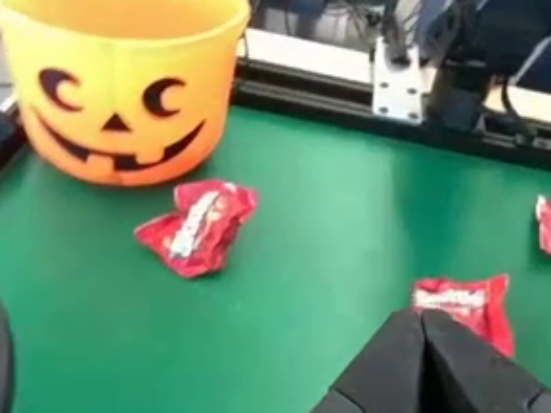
Measured point to point, the orange bucket near [123, 16] and the red packet near [186, 236] are 0.223 meters apart.
Comparing how far the red packet near [186, 236] and the orange bucket are from the camera, the nearer is the red packet.
The physical width of the red packet near [186, 236] comes out to 0.074 meters.
